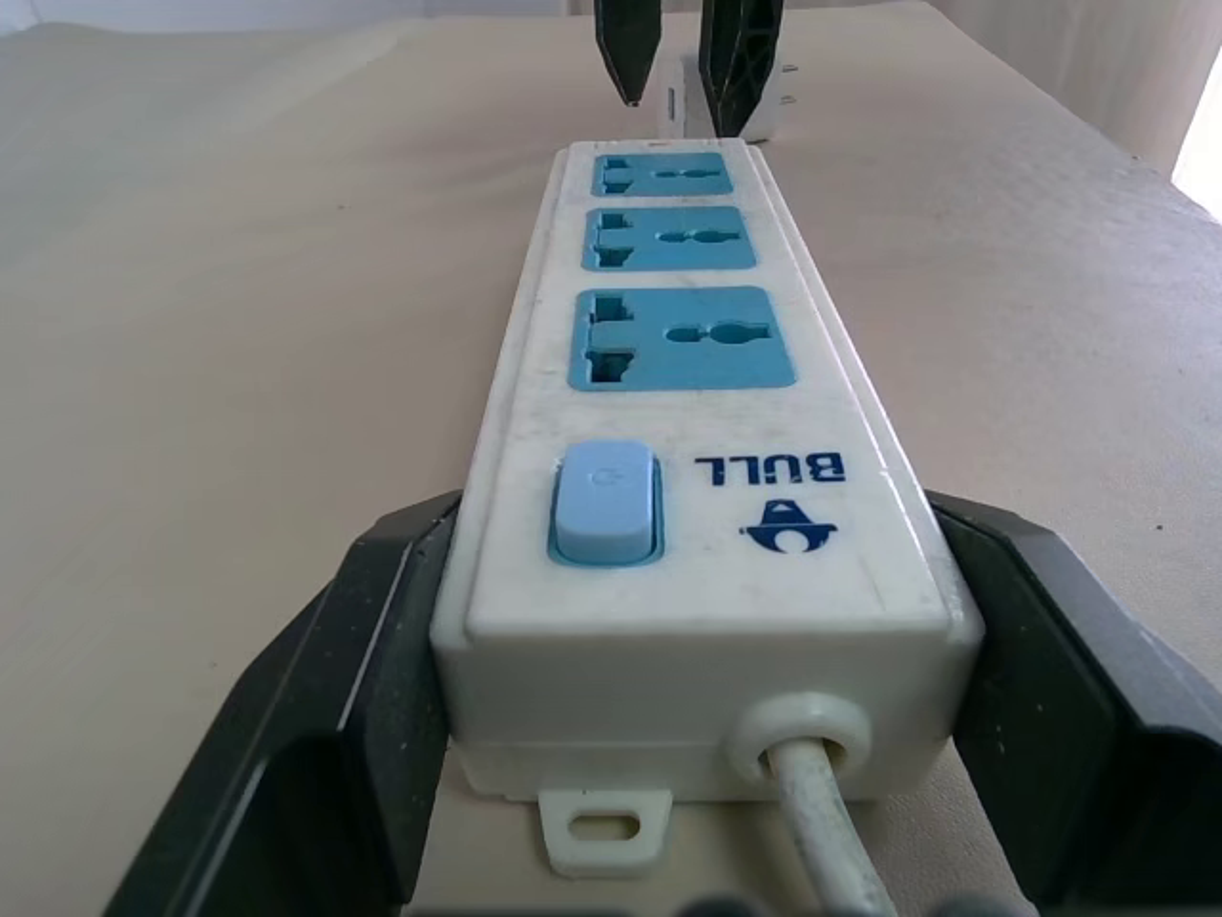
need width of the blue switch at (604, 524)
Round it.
0.01 m
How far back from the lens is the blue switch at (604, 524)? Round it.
0.08 m
